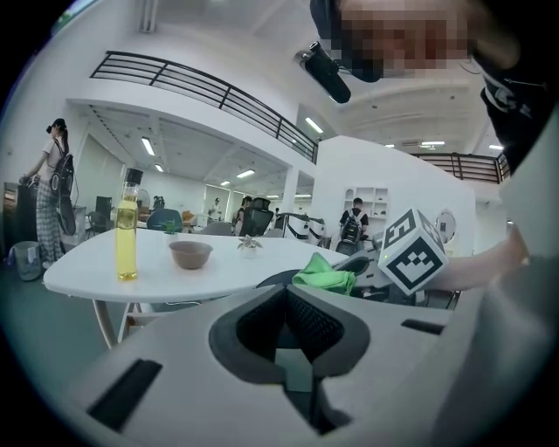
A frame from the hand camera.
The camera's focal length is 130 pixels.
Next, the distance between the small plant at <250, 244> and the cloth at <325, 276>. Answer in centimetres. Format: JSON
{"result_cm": 28.7}
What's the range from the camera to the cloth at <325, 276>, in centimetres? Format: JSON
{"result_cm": 21.0}
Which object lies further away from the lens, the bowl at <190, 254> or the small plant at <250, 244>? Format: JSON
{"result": "small plant"}
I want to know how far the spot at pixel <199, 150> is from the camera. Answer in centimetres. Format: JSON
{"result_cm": 301.1}
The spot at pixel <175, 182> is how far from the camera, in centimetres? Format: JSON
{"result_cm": 453.7}
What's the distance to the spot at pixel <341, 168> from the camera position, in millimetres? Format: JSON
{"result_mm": 3011}
